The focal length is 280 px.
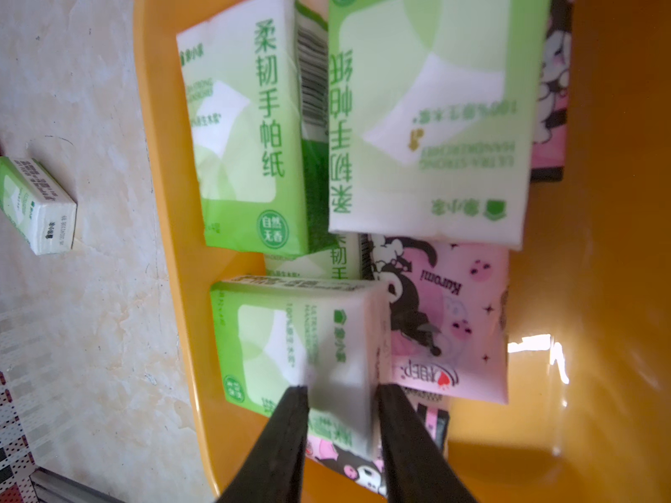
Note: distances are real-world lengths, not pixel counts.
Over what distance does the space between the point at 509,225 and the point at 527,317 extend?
0.08 m

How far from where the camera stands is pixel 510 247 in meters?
0.07

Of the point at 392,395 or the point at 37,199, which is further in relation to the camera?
the point at 37,199

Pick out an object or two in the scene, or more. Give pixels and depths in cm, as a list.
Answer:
- green packet (282,340): 10.4 cm

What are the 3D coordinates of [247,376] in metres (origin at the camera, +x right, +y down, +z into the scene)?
(-0.036, 0.048, 0.117)

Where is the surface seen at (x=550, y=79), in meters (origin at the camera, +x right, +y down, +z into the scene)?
(0.062, -0.046, 0.080)

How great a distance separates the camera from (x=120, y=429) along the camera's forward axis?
311 millimetres

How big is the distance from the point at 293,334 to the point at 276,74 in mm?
78

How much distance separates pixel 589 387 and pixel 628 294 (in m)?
0.04

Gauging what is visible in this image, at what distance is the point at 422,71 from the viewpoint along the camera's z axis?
6.7 centimetres

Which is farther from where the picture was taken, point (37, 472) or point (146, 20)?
point (37, 472)

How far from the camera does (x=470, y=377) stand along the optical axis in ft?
0.35

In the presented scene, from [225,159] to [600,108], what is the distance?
0.13 m

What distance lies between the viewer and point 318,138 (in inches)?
3.58

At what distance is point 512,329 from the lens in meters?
0.12

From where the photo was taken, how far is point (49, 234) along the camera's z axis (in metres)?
0.26

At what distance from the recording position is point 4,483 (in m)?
0.48

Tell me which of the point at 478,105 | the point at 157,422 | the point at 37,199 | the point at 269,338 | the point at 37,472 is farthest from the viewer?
the point at 37,472
